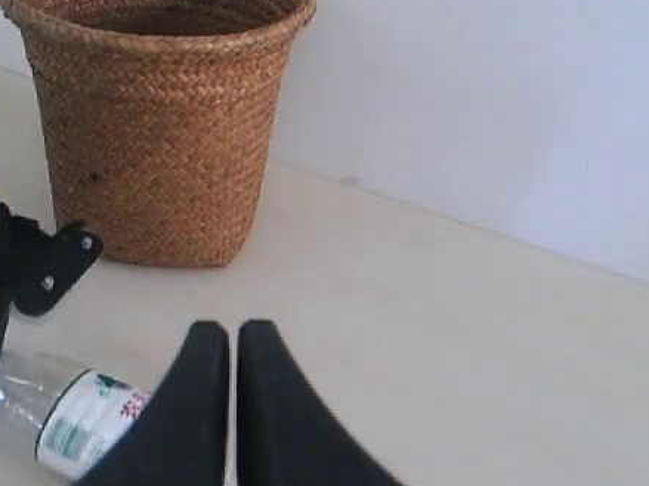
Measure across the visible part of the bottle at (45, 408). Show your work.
Real size: about 6.6 cm
Edge pixels: (27, 449), (68, 359)
Size in the image = sqrt((68 - 27)^2 + (449 - 359)^2) = 99 px
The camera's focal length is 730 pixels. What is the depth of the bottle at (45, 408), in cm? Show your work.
Distance from the camera = focal length * real size / size in the image = 730 * 6.6 / 99 = 48.7 cm
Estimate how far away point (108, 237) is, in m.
0.634
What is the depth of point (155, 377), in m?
0.557
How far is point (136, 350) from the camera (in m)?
0.578
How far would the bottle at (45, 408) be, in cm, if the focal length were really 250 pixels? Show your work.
Distance from the camera = focal length * real size / size in the image = 250 * 6.6 / 99 = 16.7 cm
